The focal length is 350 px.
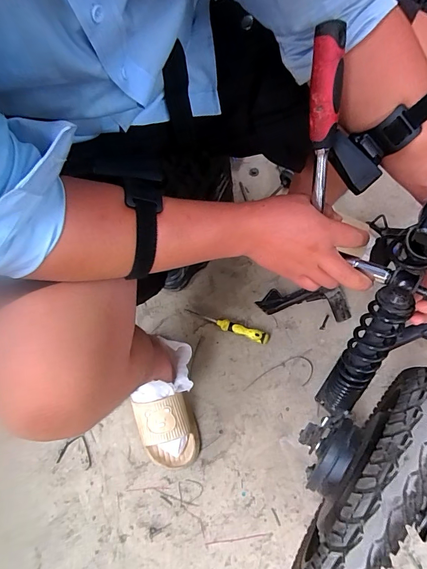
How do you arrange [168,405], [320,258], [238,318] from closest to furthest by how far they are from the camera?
[320,258] < [168,405] < [238,318]

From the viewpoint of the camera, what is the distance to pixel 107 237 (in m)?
0.296

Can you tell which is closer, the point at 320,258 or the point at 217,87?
the point at 320,258

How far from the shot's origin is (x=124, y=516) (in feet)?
2.505

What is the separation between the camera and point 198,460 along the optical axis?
0.781 m

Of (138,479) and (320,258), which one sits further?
(138,479)

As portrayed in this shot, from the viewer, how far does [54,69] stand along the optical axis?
265 mm

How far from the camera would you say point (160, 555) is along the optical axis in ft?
2.407

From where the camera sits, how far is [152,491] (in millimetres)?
773

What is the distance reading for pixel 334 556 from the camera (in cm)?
39.3

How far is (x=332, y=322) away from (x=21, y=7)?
813 mm

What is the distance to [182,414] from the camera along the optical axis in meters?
0.756

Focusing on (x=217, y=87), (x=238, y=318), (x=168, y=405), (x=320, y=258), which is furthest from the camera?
(x=238, y=318)

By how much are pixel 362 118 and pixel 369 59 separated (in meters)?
0.053

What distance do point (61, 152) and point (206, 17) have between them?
1.034ft

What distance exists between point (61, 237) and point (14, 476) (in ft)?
2.701

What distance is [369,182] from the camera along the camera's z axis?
39.5 cm

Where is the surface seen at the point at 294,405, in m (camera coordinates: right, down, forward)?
(0.186, 0.276, 0.805)

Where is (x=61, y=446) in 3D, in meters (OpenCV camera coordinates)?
(-0.354, 0.378, 0.820)

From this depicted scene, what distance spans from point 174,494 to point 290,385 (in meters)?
0.347

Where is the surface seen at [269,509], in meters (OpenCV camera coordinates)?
(0.118, 0.474, 0.742)

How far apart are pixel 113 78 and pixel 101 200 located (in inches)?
4.25

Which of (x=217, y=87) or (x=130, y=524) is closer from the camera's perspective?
(x=217, y=87)
